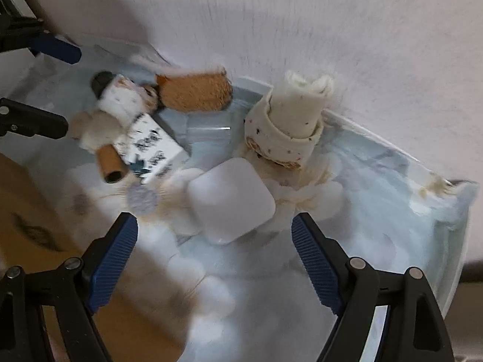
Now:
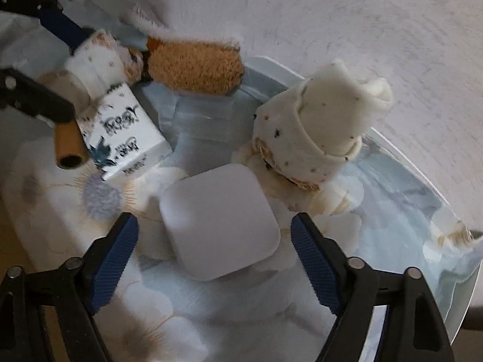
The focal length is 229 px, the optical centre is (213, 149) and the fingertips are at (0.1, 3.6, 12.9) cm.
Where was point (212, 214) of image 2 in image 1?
[224, 196]
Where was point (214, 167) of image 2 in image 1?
[220, 162]
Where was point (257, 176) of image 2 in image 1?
[253, 164]
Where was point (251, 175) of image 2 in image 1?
[248, 164]
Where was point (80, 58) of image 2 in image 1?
[109, 100]
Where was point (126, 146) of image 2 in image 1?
[156, 157]
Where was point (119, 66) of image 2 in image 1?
[140, 101]
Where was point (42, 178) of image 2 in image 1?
[91, 194]
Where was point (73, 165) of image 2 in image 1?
[115, 179]
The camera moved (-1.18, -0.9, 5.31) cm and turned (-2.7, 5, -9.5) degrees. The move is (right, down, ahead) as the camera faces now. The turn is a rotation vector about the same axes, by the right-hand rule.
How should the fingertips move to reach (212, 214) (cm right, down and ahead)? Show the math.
Same point in image 1: (224, 196)
Lens distortion: small
Without the rotation = (224, 196) rotated by (2.7, -5, 9.5) degrees = (197, 184)
Parallax in y = 184 - 214 = -30 px
Pixels from centre = 184 - 149 = 35 px
Depth = (focal length * move down - pixels from centre * move ahead) / parallax = (229 * (-0.9) - 35 * 5.31) / (-30) = (-206.1 - 185.85) / (-30) = -391.95 / (-30) = 13.1 cm
Right of the camera = (x - centre x) * depth / focal length = (212 - 213) * 13.1 / 229 = -0.1 cm
Down from the camera = (y - centre y) * depth / focal length = (214 - 149) * 13.1 / 229 = 3.7 cm
From the fingertips = (right, down, depth) - fingertips = (-0.1, 3.7, 13.1) - (0.1, 3.6, 12.9) = (-0.2, 0.1, 0.2) cm
Between the fingers? yes
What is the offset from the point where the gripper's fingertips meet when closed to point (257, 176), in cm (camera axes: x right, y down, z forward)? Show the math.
Same point in image 1: (253, 164)
Lens distortion: small
Without the rotation = (253, 164) rotated by (2.7, -5, 9.5) degrees = (231, 158)
Parallax in x = 231 - 257 = -26 px
Pixels from centre = 231 - 213 = 18 px
Depth = (focal length * move right - pixels from centre * move ahead) / parallax = (229 * (-1.18) - 18 * 5.31) / (-26) = (-270.22 - 95.58) / (-26) = -365.8 / (-26) = 14.1 cm
Right of the camera = (x - centre x) * depth / focal length = (257 - 213) * 14.1 / 229 = 2.7 cm
Down from the camera = (y - centre y) * depth / focal length = (176 - 149) * 14.1 / 229 = 1.7 cm
From the fingertips = (right, down, depth) - fingertips = (2.7, 1.7, 14.1) - (0.1, 3.6, 12.9) = (2.6, -1.9, 1.2) cm
Between the fingers? no
